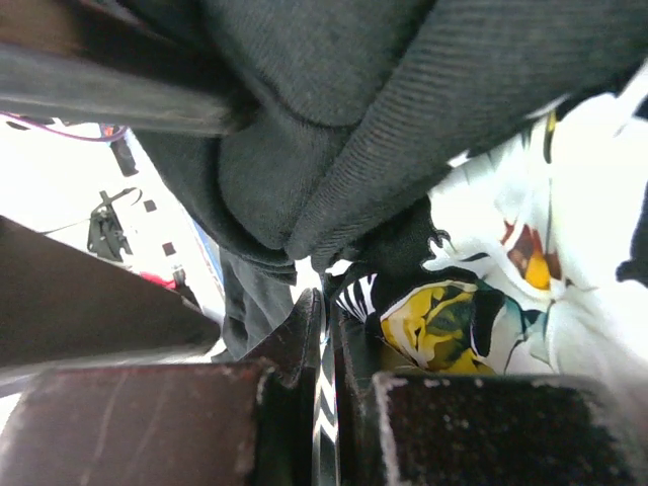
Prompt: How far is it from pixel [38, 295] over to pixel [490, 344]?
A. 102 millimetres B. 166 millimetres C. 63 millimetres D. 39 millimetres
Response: A

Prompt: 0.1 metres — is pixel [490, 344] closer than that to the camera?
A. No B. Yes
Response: B

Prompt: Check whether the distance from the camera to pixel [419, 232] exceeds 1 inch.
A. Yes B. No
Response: A

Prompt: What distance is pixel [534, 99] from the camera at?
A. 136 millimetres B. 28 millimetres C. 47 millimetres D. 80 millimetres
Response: C

